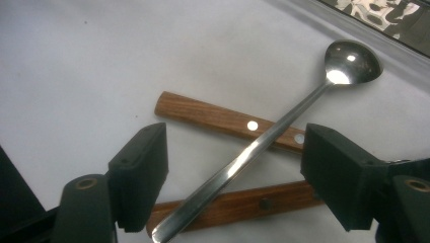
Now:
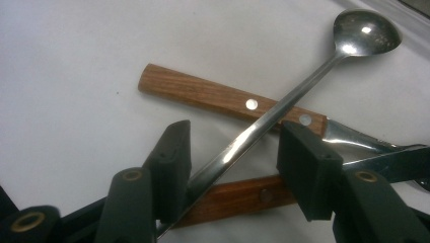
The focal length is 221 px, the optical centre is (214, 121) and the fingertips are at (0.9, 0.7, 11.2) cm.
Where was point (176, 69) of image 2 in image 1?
[187, 96]
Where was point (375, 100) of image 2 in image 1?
[365, 121]
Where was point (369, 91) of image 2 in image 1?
[359, 113]
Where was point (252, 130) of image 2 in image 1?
[253, 147]
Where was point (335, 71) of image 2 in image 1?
[326, 95]
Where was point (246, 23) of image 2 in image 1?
[248, 55]
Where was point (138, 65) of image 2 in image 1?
[154, 93]
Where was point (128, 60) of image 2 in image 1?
[146, 88]
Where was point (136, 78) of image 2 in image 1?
[153, 104]
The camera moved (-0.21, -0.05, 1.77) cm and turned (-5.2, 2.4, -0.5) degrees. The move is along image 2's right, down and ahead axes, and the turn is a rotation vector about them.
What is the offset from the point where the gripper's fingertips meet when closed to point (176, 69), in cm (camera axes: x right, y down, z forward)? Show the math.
In image 1: (187, 96)
Lens distortion: small
Without the rotation = (187, 96) rotated by (5.2, -2.4, 0.5) degrees = (177, 75)
Parallax in y = 75 − 69 = 6 px, too small to triangulate
Estimated depth ≈ 13.0 cm
Right of the camera = (x − centre x) × depth ÷ focal length = (176 − 214) × 13.0 ÷ 221 = -2.2 cm
Down from the camera = (y − centre y) × depth ÷ focal length = (69 − 121) × 13.0 ÷ 221 = -3.1 cm
Offset = (right, down, depth) − fingertips = (-2.2, -3.1, 13.0) − (0.9, 0.7, 11.2) = (-3.1, -3.8, 1.8) cm
Between the fingers? no
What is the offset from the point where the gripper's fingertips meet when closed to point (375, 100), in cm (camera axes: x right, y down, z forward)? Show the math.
In image 1: (365, 121)
Lens distortion: small
Without the rotation = (365, 121) rotated by (5.2, -2.4, 0.5) degrees = (352, 102)
Parallax in x = 352 − 375 = -23 px
Pixels from centre = 352 − 214 = 138 px
Depth = (focal length × move right − pixels from centre × move ahead) ÷ parallax = (221 × (-0.21) − 138 × 1.77) ÷ (-23) = (-46.41 − 244.26) ÷ (-23) = -290.67 ÷ (-23) = 12.6 cm
Right of the camera = (x − centre x) × depth ÷ focal length = (375 − 214) × 12.6 ÷ 221 = 9.2 cm
Down from the camera = (y − centre y) × depth ÷ focal length = (100 − 121) × 12.6 ÷ 221 = -1.2 cm
Offset = (right, down, depth) − fingertips = (9.2, -1.2, 12.6) − (0.9, 0.7, 11.2) = (8.3, -1.9, 1.4) cm
Between the fingers? no
